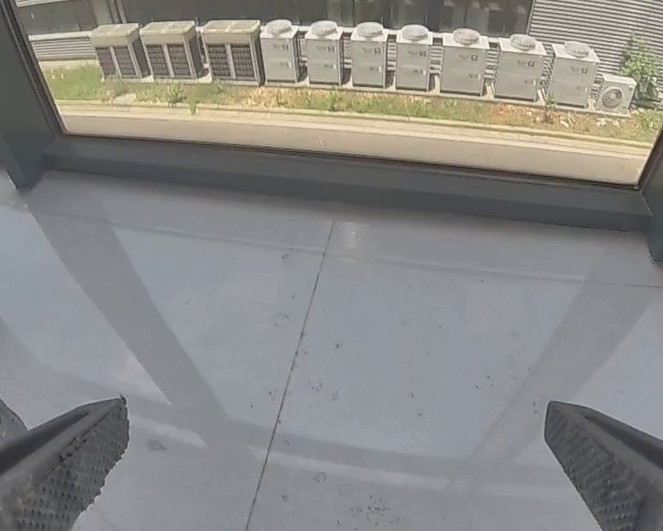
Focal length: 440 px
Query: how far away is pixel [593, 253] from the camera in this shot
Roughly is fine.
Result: 69 cm
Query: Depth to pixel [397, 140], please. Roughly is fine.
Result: 82 cm
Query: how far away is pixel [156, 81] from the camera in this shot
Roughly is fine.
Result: 95 cm
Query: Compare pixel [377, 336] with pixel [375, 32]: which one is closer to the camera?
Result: pixel [377, 336]
